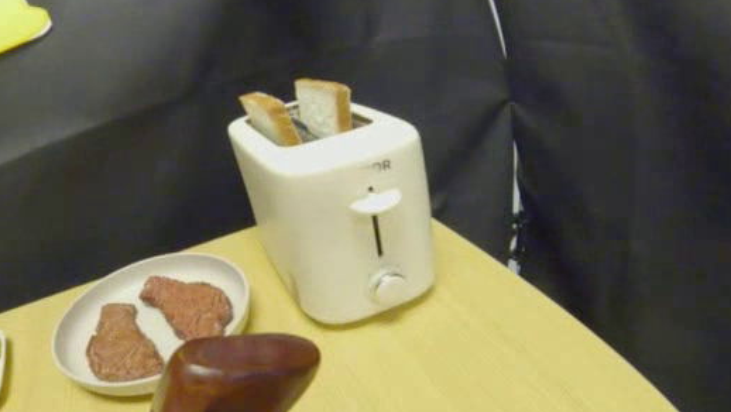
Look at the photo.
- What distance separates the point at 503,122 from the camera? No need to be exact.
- 0.95 m
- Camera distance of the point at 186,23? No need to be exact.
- 0.58 m
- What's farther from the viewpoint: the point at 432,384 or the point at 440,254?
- the point at 440,254
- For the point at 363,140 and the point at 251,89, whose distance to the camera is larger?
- the point at 251,89
